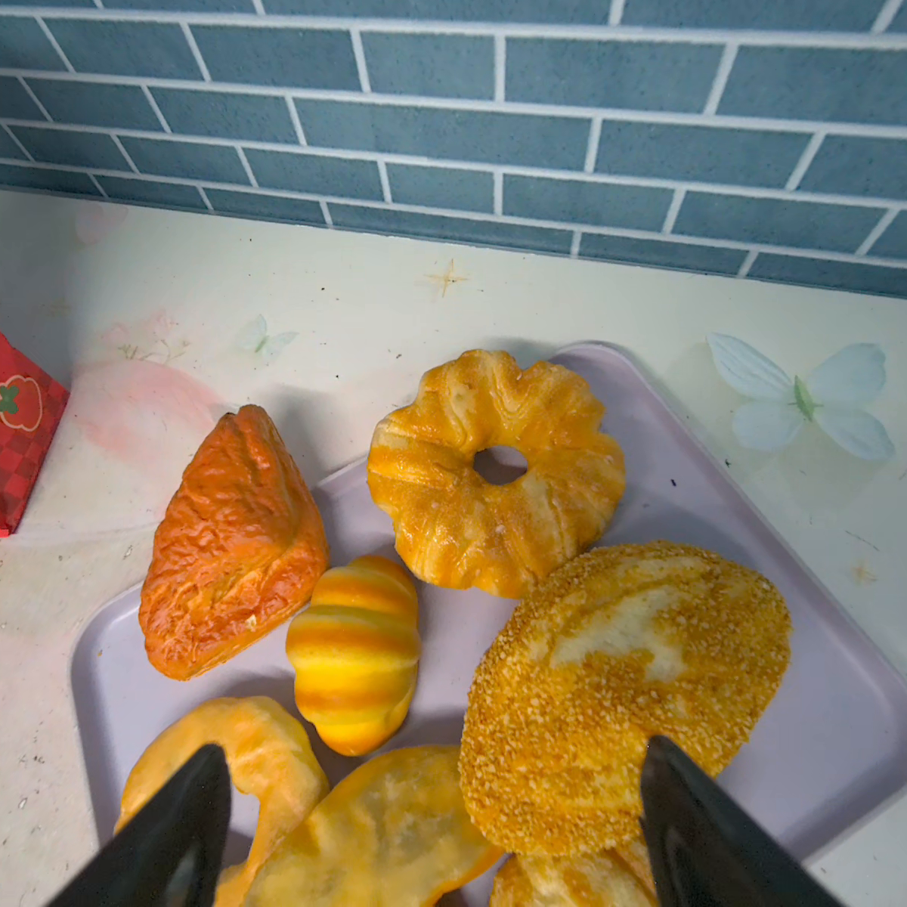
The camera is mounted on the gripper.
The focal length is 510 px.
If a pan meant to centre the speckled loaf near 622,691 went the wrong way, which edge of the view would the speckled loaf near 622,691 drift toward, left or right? Right
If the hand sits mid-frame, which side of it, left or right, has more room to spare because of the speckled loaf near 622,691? Left
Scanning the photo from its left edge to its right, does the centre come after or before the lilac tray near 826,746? Before
